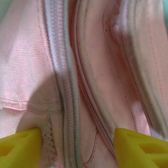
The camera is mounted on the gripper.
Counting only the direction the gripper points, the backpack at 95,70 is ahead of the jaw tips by 4.1 centimetres.
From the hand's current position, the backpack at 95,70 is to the right.
